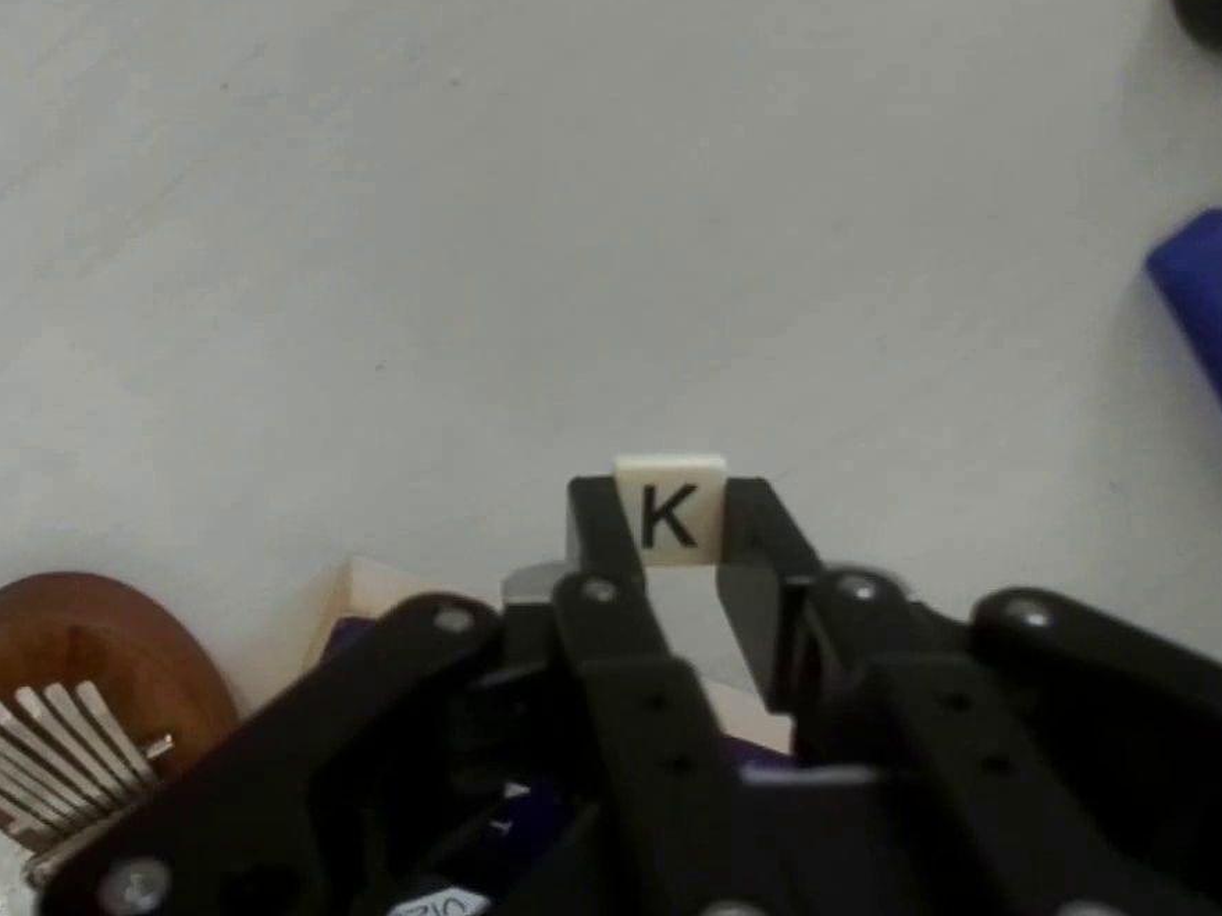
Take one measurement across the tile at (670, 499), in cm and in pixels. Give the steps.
Physical size: about 1.9 cm
Opposite edges: (670, 455), (670, 565)
Size in the image = 565 - 455 = 110 px
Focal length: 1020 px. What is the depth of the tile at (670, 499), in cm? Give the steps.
Depth = focal length * physical size / size in the image = 1020 * 1.9 / 110 = 17.6 cm
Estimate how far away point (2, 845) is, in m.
0.21
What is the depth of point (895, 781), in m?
0.10
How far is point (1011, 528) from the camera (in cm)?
21.2
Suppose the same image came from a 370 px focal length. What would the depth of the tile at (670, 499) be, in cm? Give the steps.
Depth = focal length * physical size / size in the image = 370 * 1.9 / 110 = 6.4 cm
